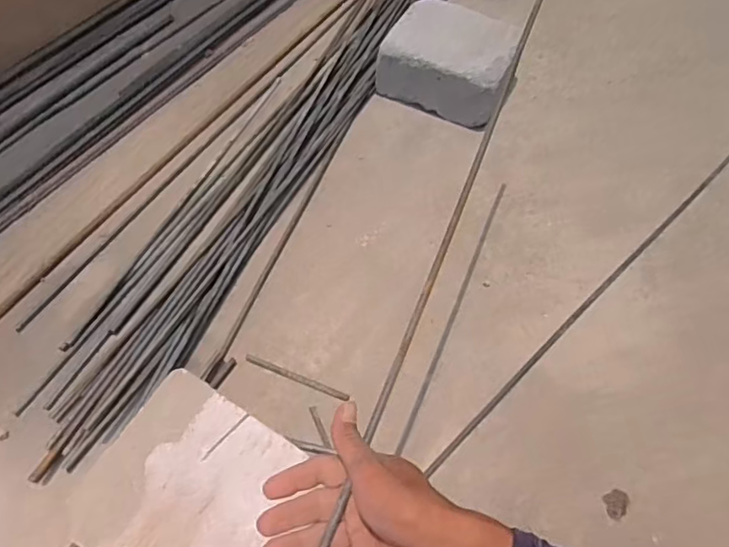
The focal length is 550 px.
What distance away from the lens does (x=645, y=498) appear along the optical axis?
0.611 meters

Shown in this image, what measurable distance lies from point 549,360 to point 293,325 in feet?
1.026

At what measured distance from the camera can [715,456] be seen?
650 mm

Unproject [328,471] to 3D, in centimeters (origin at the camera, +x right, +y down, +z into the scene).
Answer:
(-2.7, 14.6, 41.5)

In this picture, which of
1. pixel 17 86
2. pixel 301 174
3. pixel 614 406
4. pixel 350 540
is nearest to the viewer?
pixel 350 540

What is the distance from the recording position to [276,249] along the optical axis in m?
0.746

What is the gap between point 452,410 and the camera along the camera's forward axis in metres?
0.643

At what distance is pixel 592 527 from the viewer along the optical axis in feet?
1.952

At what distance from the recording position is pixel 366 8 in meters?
1.088

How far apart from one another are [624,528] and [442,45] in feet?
2.267

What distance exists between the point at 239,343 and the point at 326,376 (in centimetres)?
11.7

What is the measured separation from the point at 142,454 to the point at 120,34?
33.11 inches

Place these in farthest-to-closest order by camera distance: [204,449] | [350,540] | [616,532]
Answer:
[616,532] > [204,449] > [350,540]

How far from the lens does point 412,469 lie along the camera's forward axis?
39.0 cm

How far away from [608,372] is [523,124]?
0.426m

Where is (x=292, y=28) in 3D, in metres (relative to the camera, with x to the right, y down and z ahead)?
(-0.142, -0.480, 1.050)

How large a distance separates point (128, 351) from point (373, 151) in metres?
0.460

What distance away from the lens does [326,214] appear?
786 millimetres

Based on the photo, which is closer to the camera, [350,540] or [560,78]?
[350,540]

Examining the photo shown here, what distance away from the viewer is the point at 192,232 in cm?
75.8

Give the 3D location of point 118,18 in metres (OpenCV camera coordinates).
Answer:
(-0.481, -0.497, 1.037)

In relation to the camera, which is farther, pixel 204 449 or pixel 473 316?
pixel 473 316

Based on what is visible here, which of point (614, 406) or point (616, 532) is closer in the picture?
point (616, 532)
